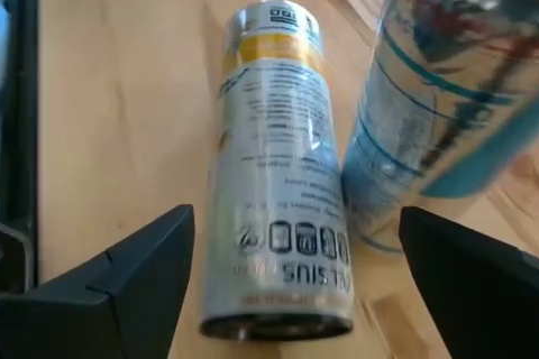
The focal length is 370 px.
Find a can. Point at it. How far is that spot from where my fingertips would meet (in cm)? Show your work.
Where the fingertips would meet: at (307, 221), depth ~ 10.9 cm
Can: at (279, 295), depth ~ 10.8 cm
Forward = object depth - fingertip depth = 10.8 - 10.9 = -0.1 cm
Right of the fingertips ~ -0.8 cm
Down from the fingertips ~ 2.2 cm
Distance = sqrt(forward**2 + right**2 + down**2) = sqrt((-0.1)**2 + (-0.8)**2 + 2.2**2) = 2.3 cm
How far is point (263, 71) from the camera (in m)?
0.16
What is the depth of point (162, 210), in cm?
18.6
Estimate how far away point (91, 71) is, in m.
0.24
